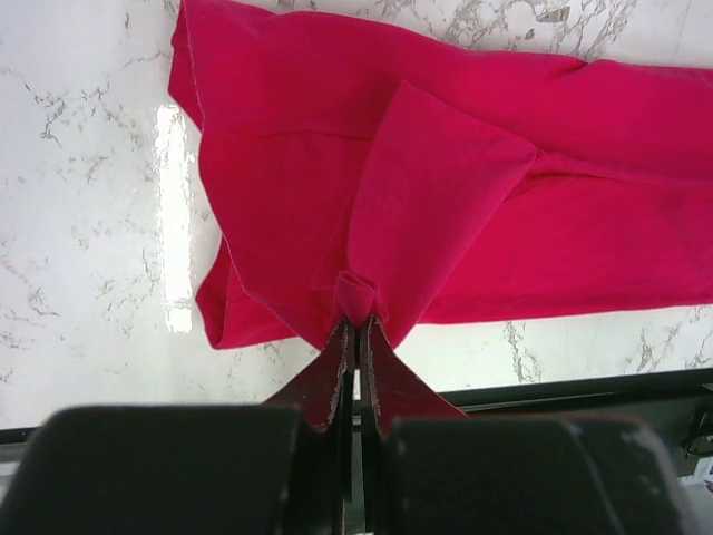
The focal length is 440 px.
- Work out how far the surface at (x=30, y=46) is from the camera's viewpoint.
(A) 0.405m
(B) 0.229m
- (B) 0.229m
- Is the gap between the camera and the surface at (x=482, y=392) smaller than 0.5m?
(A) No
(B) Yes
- (B) Yes
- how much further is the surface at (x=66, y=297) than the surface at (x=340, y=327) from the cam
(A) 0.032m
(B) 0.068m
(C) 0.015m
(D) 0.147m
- (D) 0.147m
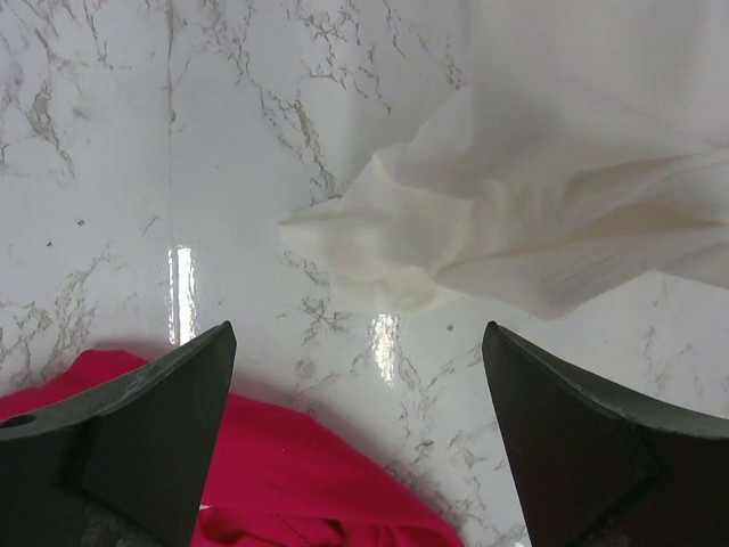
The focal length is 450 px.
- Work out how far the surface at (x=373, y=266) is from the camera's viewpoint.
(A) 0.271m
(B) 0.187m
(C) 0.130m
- (A) 0.271m
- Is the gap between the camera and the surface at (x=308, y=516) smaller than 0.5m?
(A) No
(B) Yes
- (B) Yes
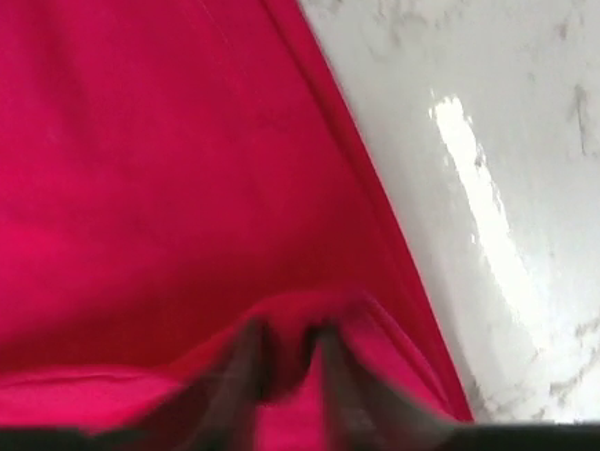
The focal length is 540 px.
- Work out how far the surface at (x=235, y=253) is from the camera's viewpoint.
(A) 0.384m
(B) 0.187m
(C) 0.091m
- (B) 0.187m
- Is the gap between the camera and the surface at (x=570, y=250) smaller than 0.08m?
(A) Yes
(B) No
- (B) No
